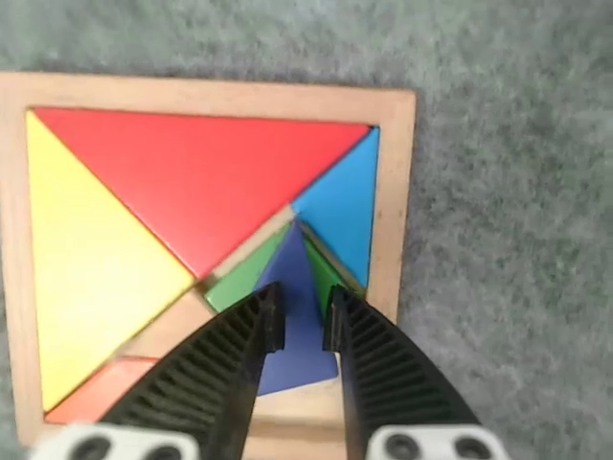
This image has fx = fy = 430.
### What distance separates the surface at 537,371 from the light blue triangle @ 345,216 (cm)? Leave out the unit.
8

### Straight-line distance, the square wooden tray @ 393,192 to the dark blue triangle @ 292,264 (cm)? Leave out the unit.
4

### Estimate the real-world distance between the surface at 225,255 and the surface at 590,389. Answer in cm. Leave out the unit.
13

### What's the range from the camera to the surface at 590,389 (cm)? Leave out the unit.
14

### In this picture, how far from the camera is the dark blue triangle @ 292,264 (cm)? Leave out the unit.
13

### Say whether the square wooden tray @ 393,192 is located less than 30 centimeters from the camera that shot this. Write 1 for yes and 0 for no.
1

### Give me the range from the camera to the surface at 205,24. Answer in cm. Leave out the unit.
12

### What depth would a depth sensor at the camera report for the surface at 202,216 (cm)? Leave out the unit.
14

